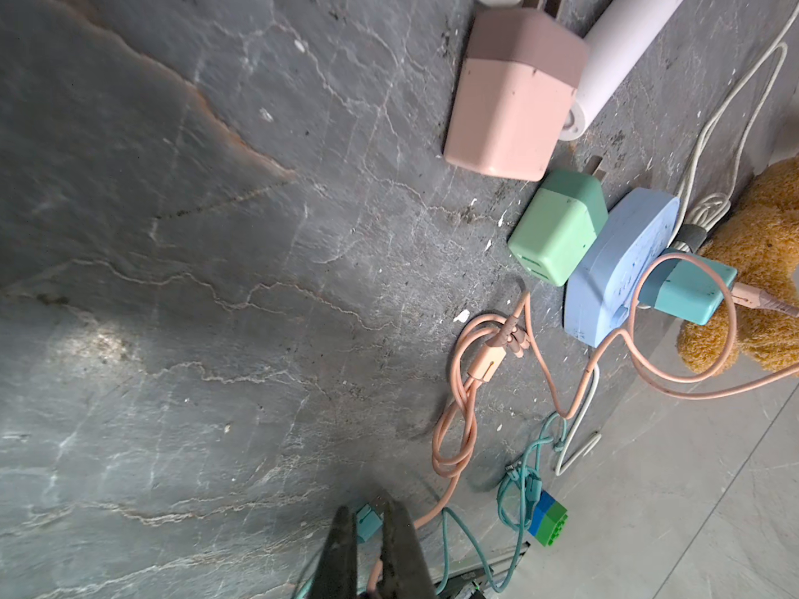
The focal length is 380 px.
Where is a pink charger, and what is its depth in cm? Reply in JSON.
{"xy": [525, 58], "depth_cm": 11.8}
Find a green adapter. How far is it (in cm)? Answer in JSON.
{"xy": [562, 220], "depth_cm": 18.6}
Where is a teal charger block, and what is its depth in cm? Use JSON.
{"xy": [679, 290], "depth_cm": 27.1}
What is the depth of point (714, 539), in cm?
58.6
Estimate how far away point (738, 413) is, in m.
0.621
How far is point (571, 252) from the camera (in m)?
0.198
